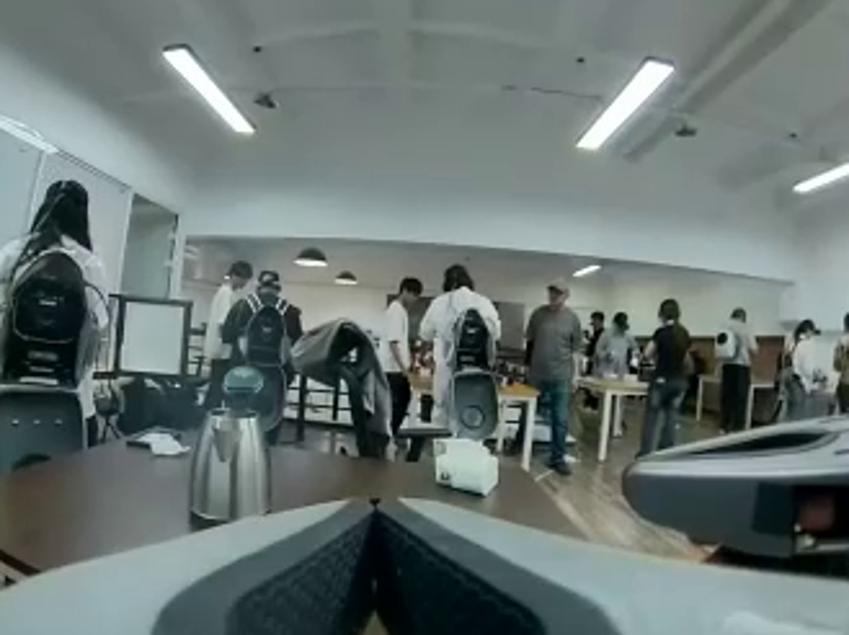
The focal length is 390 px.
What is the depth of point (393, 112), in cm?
428.2
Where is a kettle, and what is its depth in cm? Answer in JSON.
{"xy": [228, 463], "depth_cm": 64.2}
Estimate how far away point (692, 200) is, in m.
4.16
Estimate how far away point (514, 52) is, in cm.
308.1
